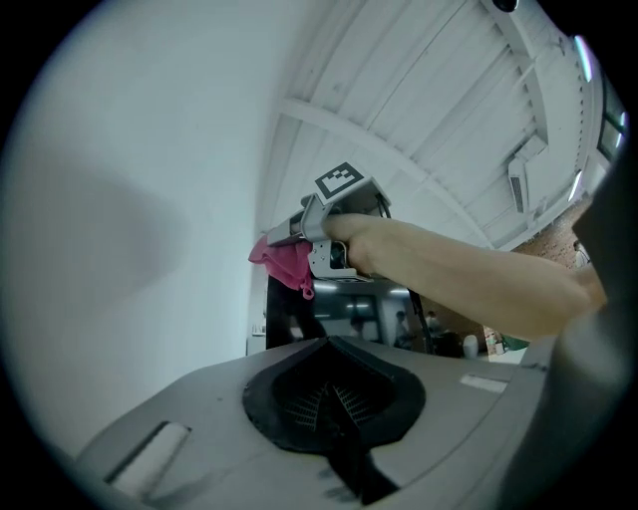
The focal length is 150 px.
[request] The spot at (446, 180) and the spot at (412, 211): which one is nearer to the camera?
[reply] The spot at (446, 180)
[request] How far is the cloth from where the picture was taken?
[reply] Approximately 0.22 m
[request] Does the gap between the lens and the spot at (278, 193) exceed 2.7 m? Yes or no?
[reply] No
